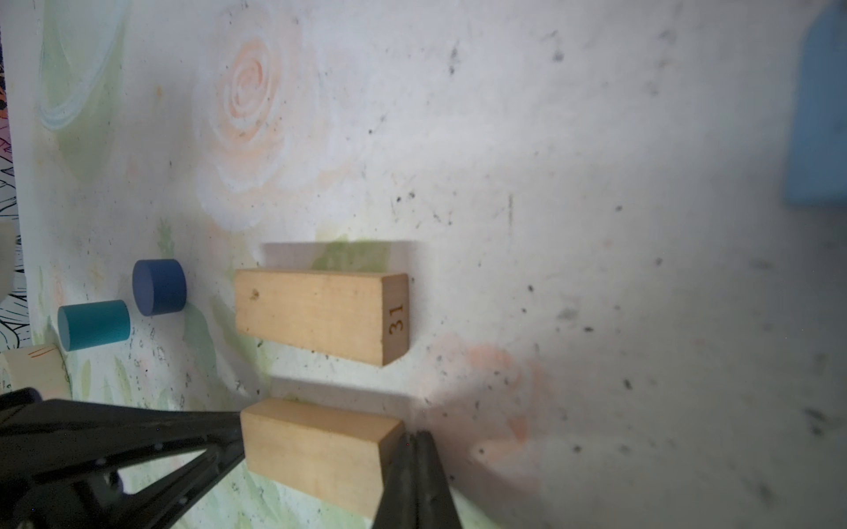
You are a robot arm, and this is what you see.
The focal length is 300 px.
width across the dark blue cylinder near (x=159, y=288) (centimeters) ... 3
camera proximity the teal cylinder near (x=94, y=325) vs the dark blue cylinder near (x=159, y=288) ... dark blue cylinder
